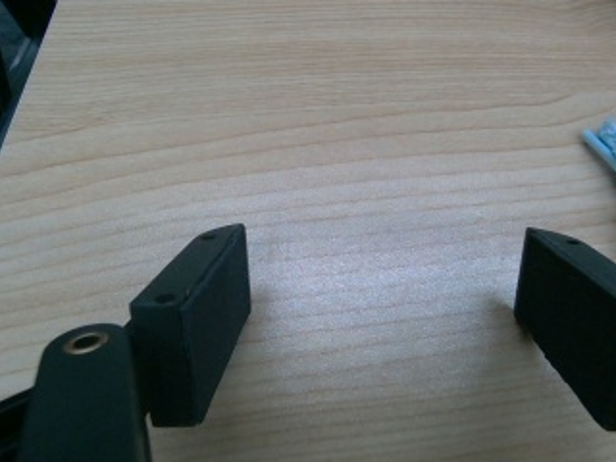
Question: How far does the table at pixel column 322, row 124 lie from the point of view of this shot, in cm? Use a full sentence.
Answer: The table at pixel column 322, row 124 is at a depth of 13.6 centimetres.

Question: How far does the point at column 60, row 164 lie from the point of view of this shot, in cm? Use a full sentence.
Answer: The point at column 60, row 164 is at a depth of 13.4 centimetres.

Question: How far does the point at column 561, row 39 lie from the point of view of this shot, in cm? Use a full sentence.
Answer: The point at column 561, row 39 is at a depth of 15.1 centimetres.

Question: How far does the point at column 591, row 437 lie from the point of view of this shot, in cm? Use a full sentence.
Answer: The point at column 591, row 437 is at a depth of 8.6 centimetres.

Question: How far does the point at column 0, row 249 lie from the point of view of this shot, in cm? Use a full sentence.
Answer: The point at column 0, row 249 is at a depth of 12.0 centimetres.

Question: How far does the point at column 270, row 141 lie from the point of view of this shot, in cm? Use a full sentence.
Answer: The point at column 270, row 141 is at a depth of 13.4 centimetres.

